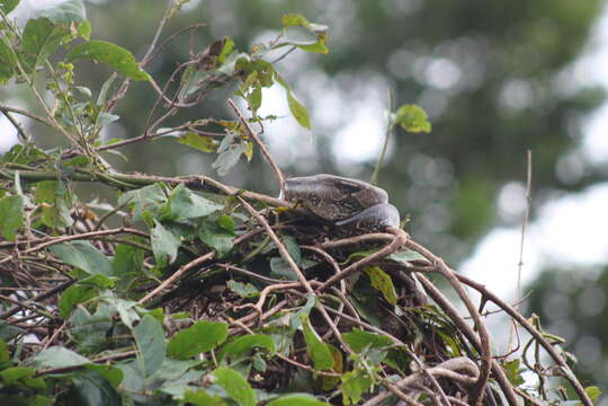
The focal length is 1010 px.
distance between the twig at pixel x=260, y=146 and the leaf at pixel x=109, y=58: 20 cm
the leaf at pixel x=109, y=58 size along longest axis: 9 cm
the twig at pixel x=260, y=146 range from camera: 119 cm
